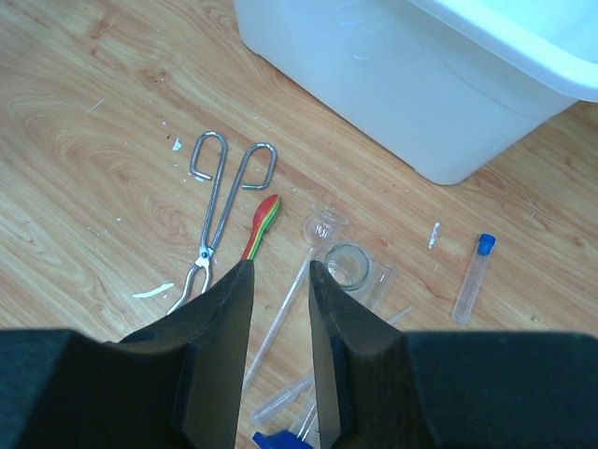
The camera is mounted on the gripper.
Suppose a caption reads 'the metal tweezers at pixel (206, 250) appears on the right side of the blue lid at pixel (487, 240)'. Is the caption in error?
yes
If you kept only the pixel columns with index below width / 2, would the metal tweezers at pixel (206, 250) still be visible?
yes
